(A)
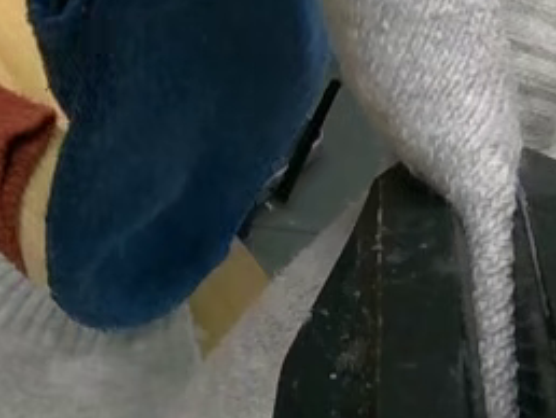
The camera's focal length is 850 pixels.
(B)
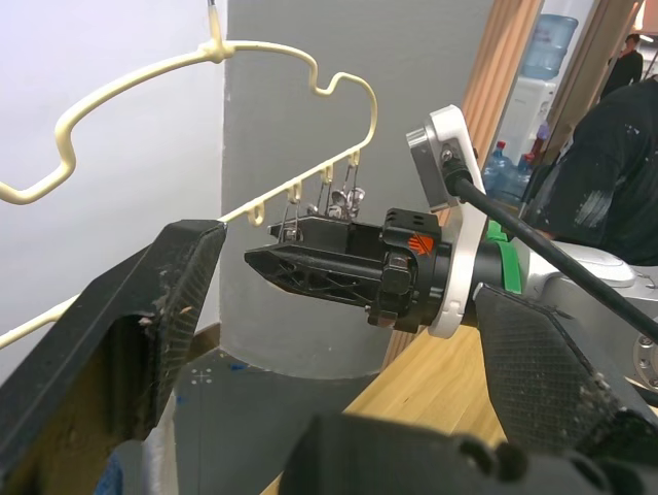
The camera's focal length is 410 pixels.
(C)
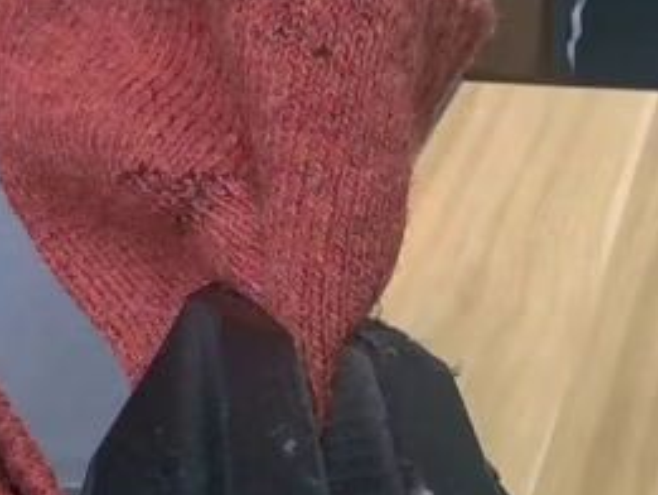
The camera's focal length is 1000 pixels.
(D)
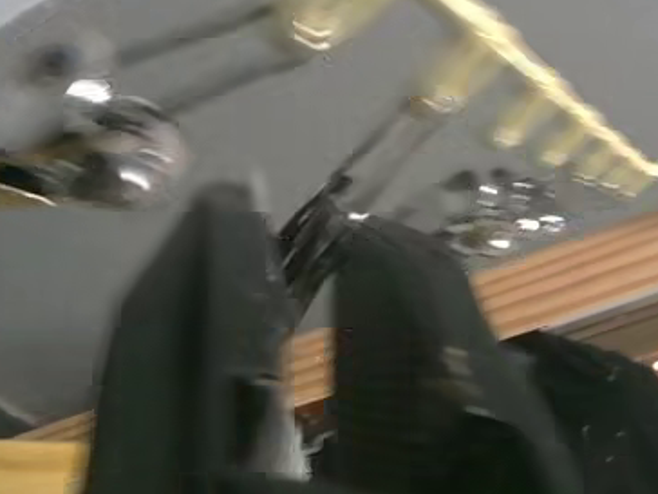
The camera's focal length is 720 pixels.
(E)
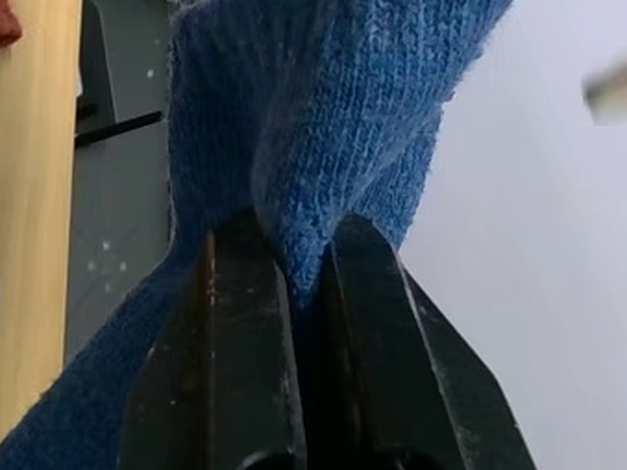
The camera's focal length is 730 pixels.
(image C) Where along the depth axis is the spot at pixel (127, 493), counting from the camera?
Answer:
6.4 cm
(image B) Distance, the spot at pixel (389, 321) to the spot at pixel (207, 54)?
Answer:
13.5 cm
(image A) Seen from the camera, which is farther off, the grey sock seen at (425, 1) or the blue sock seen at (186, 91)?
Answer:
the blue sock
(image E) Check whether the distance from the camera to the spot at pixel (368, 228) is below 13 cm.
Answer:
yep
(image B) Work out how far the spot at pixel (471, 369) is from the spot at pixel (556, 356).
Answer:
44.1 cm
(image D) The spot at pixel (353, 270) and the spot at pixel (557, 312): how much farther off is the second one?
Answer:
37.5 cm
